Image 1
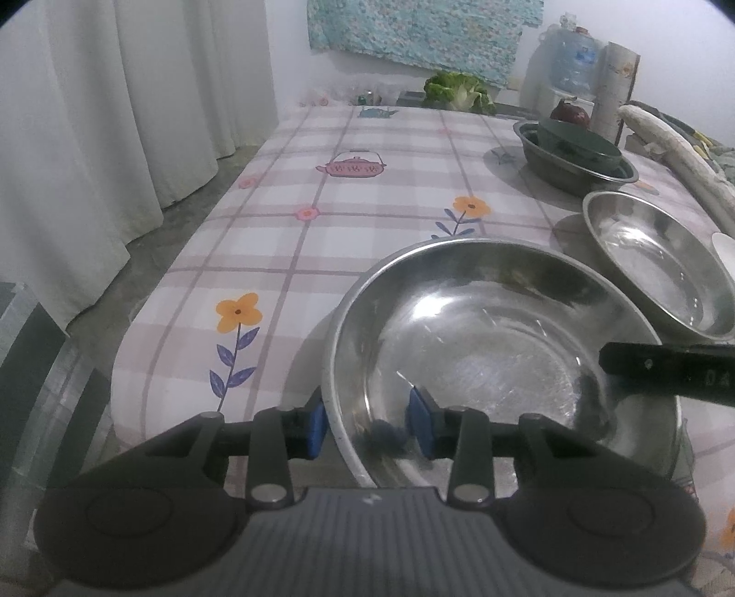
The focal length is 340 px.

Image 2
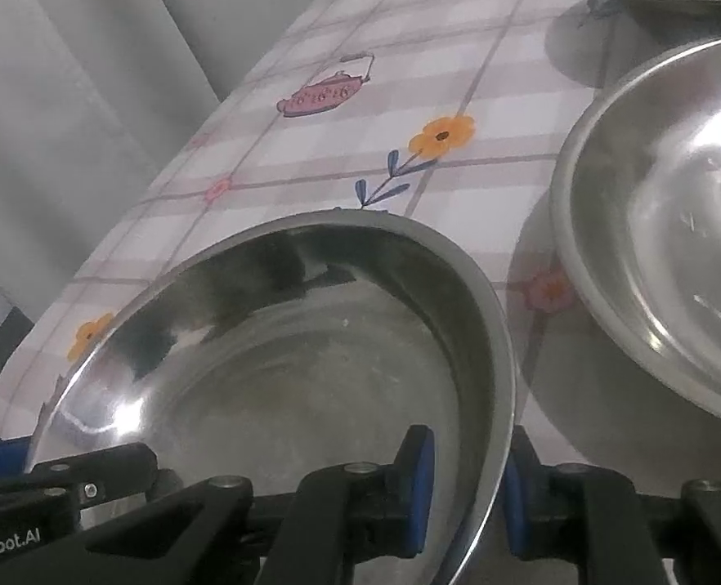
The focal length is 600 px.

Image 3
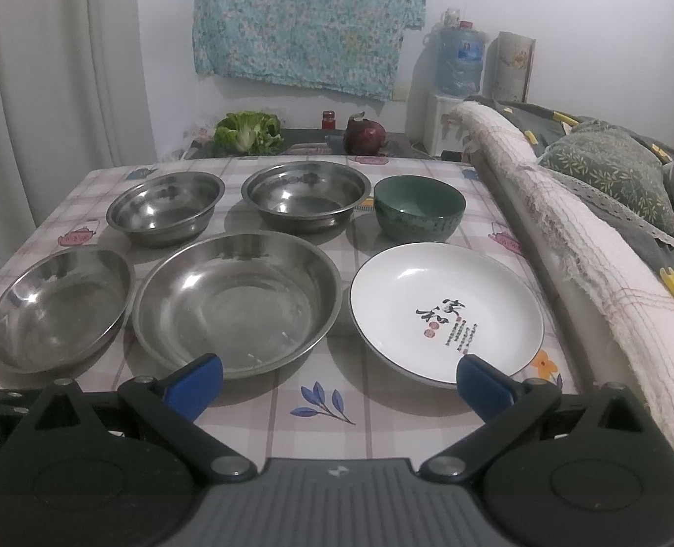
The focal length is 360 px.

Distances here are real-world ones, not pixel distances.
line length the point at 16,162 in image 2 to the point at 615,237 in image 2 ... 1193 mm.
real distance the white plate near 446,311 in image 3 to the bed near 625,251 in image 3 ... 280 mm.
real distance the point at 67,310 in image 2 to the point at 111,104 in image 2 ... 1014 mm.
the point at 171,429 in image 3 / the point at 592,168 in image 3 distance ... 640 mm.
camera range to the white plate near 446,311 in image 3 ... 340 mm.
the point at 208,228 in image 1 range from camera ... 279 mm.
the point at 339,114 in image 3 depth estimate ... 2078 mm.
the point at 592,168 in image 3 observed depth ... 474 mm.
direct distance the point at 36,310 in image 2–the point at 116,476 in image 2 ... 1137 mm.
